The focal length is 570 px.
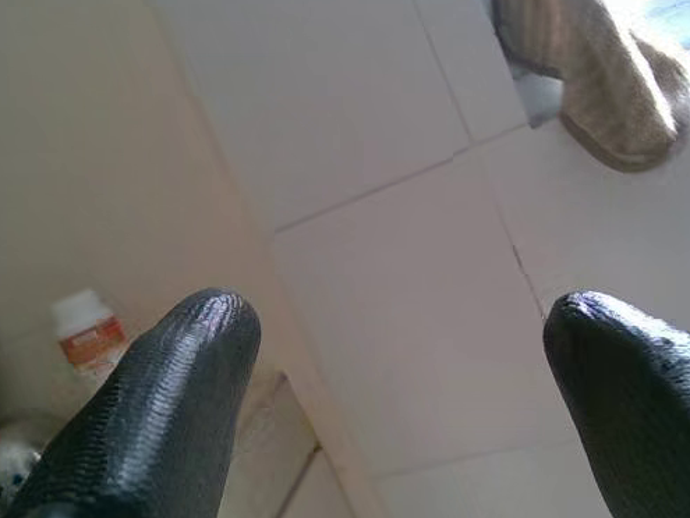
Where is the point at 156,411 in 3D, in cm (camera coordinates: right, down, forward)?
(-2.1, 1.7, 6.5)

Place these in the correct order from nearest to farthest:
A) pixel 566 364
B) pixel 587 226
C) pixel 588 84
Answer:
pixel 566 364, pixel 588 84, pixel 587 226

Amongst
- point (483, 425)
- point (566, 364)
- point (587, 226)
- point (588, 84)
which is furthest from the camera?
point (483, 425)

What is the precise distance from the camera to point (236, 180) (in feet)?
1.58

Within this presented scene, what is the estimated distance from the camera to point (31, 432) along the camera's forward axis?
0.52 meters

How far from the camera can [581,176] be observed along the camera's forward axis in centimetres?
39.6

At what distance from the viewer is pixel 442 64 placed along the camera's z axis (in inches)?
15.98

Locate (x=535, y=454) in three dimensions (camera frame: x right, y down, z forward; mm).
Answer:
(160, 163, 466)

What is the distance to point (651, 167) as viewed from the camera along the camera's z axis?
335 millimetres

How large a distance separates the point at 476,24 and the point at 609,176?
143mm

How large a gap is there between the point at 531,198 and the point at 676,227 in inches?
3.98

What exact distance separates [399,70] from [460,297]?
182 mm

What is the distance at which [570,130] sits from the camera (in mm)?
368

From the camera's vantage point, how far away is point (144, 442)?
6.2cm

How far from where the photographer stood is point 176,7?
0.46 metres

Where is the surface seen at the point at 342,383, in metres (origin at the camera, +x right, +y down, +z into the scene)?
(-0.002, 0.110, 0.501)

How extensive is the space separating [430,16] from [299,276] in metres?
0.23

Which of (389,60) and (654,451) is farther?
(389,60)

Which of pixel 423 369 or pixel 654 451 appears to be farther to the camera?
pixel 423 369

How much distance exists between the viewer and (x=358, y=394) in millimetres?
500

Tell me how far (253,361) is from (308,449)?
0.42m

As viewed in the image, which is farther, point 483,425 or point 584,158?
point 483,425

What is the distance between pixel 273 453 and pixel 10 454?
24.2 cm
